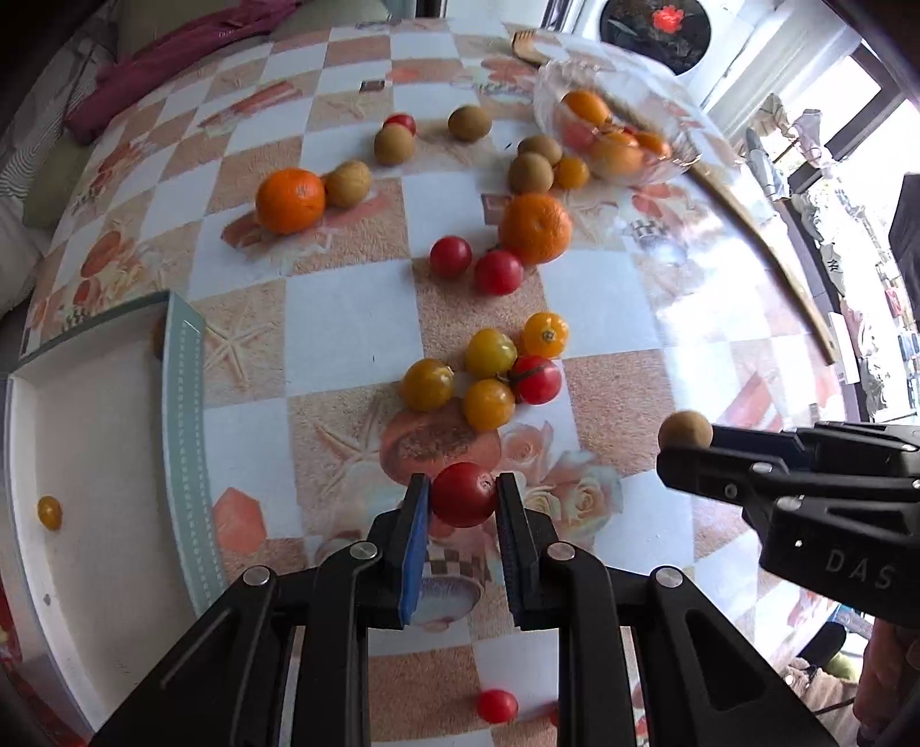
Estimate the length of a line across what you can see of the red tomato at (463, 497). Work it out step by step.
Actual size: about 2.3 cm
Edges: (463, 462), (463, 528)
Apparent size = 528 - 462 = 66 px
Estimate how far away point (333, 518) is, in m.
0.14
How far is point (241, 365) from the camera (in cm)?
14.9
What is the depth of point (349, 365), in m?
0.16
